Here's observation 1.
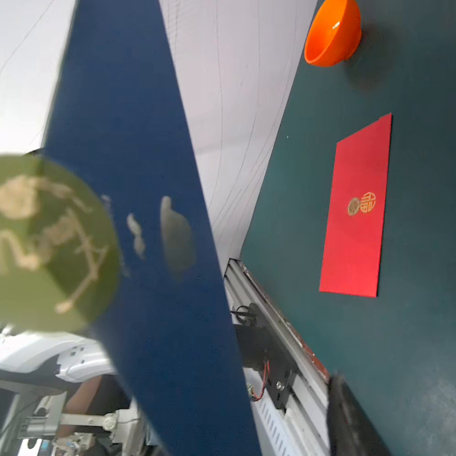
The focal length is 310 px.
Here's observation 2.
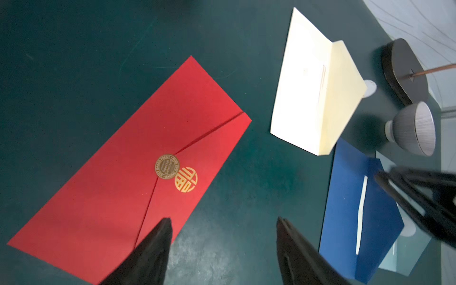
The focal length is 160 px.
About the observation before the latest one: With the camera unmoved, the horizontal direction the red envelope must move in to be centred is left.
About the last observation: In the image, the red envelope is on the left.
